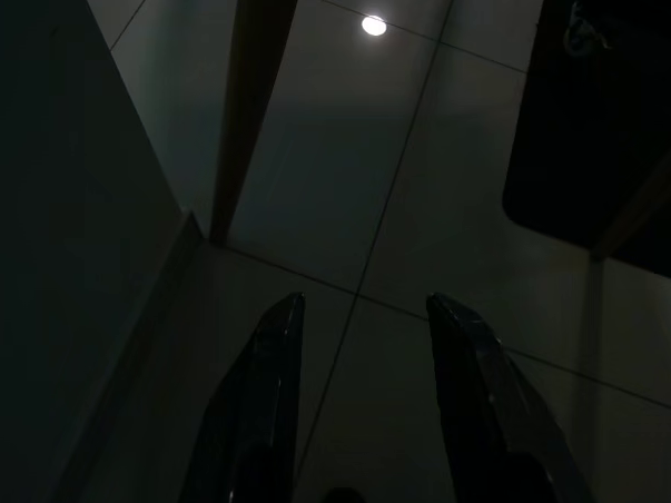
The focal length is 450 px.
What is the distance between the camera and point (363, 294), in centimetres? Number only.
77.7
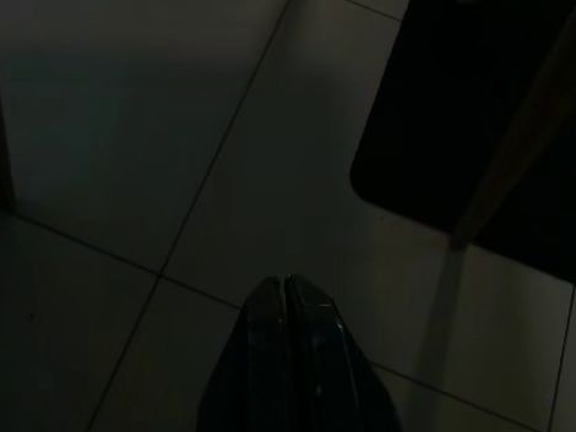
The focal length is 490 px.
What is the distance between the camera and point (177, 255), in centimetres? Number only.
71.4
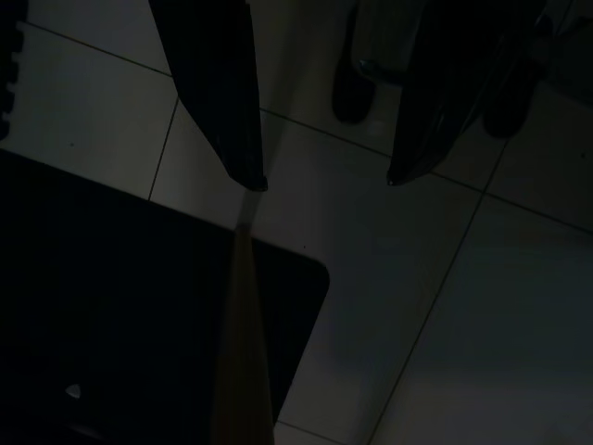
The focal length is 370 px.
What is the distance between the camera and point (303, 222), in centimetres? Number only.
70.9
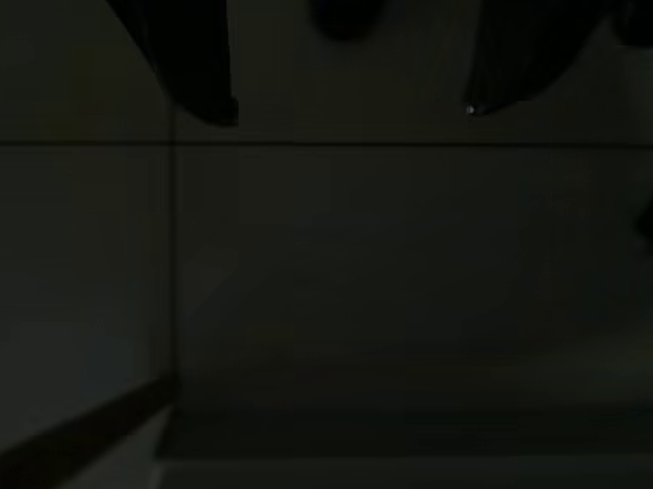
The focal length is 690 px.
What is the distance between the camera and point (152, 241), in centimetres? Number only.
69.0
